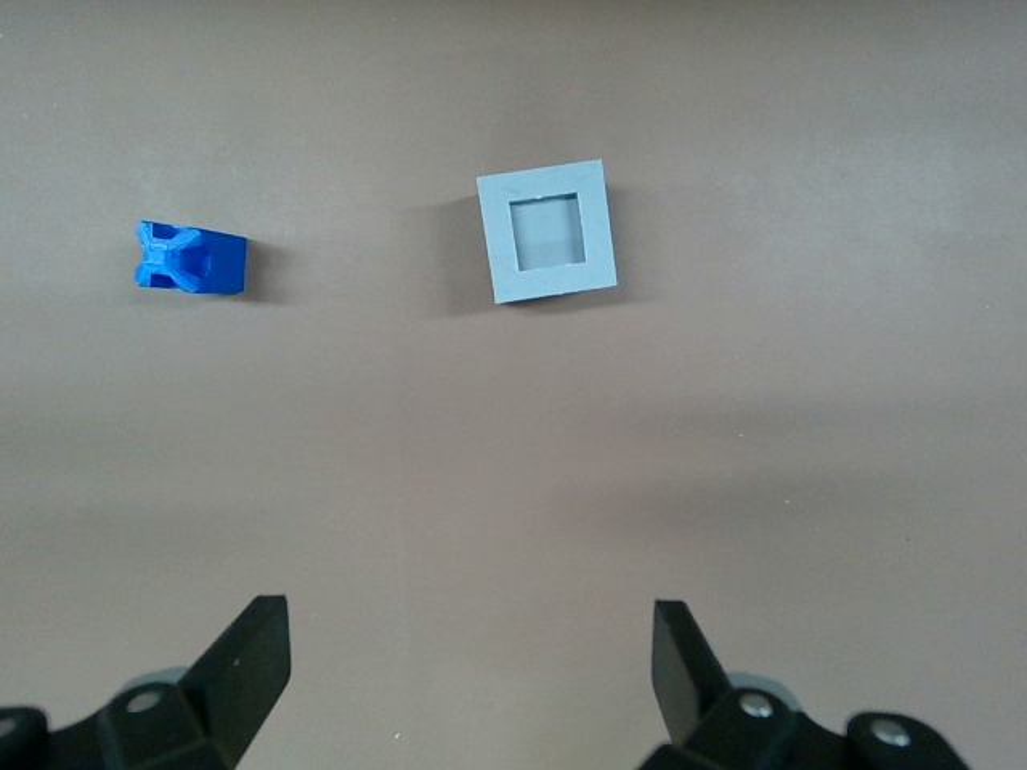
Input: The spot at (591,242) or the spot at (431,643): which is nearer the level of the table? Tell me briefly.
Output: The one that's lower is the spot at (431,643).
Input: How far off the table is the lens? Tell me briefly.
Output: The camera is 53.2 cm above the table.
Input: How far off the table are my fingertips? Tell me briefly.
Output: The fingertips are 38.6 cm off the table.
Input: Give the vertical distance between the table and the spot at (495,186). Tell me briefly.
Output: Measured up from the table, the spot at (495,186) is at 7.9 cm.
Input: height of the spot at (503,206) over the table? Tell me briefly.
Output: Relative to the table, the height of the spot at (503,206) is 7.9 cm.
